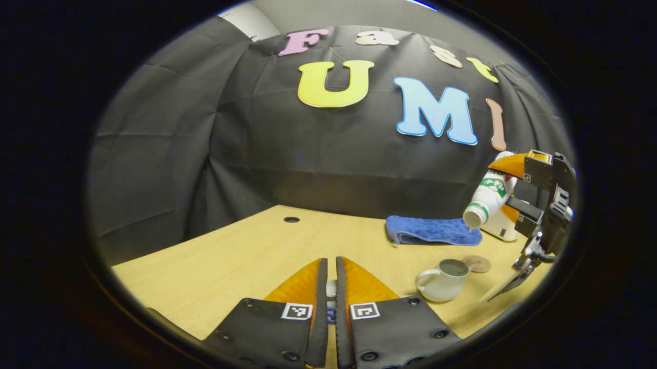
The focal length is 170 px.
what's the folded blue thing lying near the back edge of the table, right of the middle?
a blue cloth or towel
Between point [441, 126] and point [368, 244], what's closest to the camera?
Point [368, 244]
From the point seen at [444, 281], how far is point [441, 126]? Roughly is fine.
68 centimetres
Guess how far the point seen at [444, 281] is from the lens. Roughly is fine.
16 centimetres
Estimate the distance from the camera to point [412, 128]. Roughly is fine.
59 centimetres
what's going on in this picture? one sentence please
a fisheye view over a light wooden table shows a gripper with orange fingers up front, a white mug and a blue cloth on the table, another gripper holding a white and green bottle on the right, and colourful letters on a black curtain behind.
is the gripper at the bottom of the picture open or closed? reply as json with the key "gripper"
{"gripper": "closed"}
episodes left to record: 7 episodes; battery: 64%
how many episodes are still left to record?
there are 7 episodes left to record.
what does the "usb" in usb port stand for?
universal serial bus
